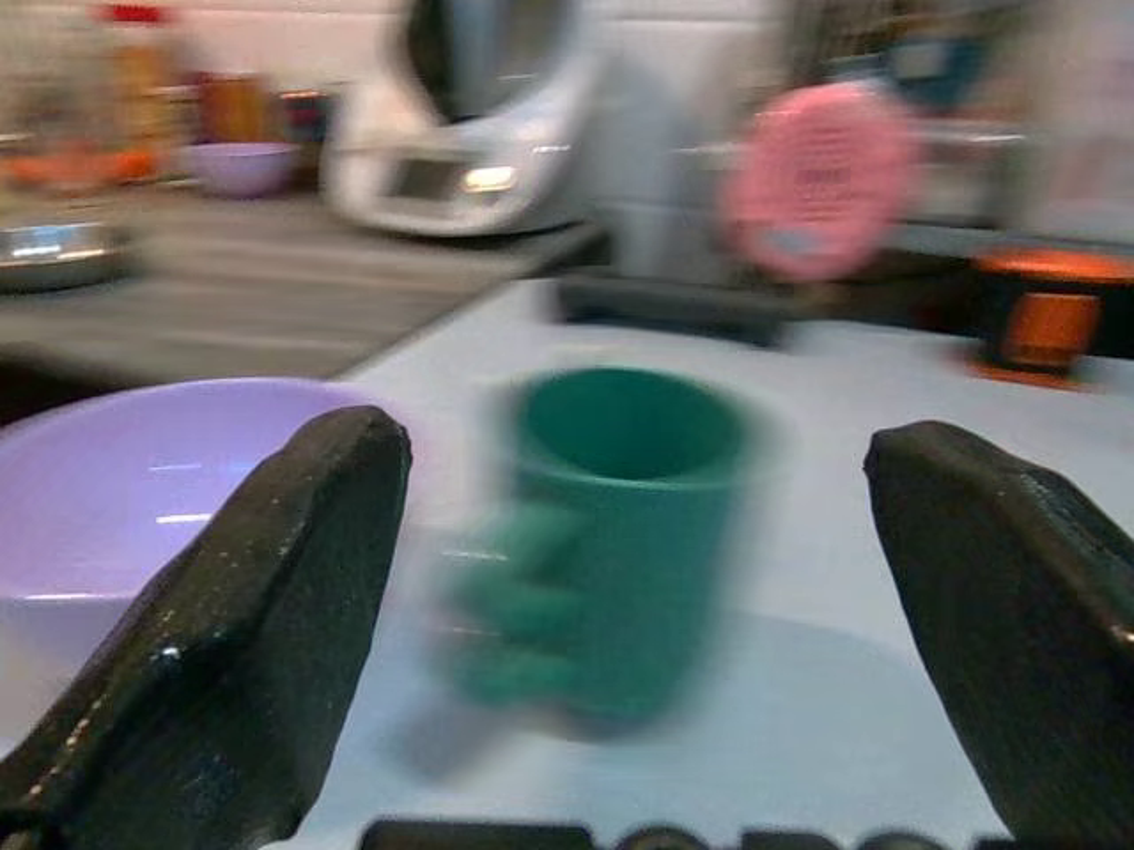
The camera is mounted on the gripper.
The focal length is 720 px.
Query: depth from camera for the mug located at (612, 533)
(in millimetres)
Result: 183
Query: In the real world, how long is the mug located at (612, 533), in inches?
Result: 4.4
